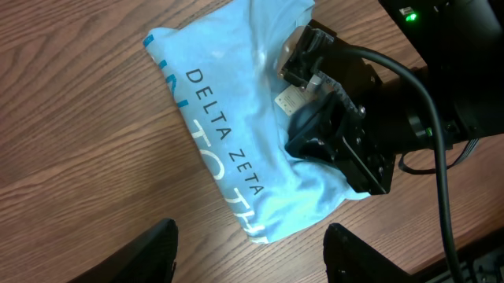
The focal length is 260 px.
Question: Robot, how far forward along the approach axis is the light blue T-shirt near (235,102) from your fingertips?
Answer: about 7.3 inches

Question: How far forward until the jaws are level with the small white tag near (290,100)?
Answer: about 7.9 inches

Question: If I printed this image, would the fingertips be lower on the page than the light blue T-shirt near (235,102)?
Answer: yes

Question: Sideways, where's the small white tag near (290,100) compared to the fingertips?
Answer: 1.6 inches right

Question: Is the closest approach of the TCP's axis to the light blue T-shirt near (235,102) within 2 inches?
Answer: yes

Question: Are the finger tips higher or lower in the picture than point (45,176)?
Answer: lower

